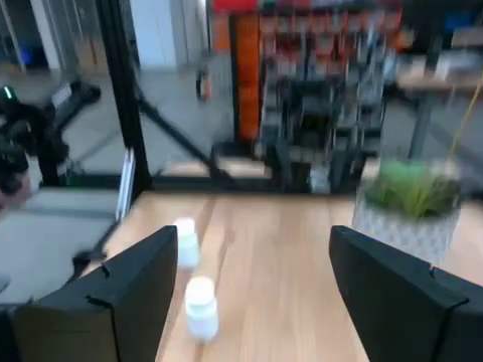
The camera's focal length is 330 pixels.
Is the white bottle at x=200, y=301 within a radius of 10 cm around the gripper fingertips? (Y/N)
N

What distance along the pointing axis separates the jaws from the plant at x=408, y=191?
11.6 in in the pointing direction.

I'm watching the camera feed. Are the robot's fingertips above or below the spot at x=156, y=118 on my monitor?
In the picture, the robot's fingertips are below the spot at x=156, y=118.

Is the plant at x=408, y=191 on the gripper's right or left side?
Right for the plant at x=408, y=191.

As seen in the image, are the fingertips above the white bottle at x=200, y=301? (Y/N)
Y.

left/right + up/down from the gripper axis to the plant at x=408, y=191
Move the gripper 9.1 in to the right and 4.1 in down.

